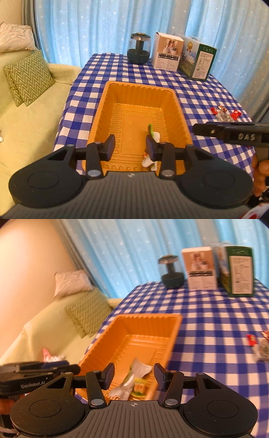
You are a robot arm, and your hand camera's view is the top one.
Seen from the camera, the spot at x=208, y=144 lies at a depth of 12 in.
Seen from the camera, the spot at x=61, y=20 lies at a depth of 31 in.
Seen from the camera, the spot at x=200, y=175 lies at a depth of 2 in.
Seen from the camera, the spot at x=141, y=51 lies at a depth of 25 in.
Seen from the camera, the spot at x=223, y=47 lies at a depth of 27 in.
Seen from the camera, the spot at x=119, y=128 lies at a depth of 13 in.
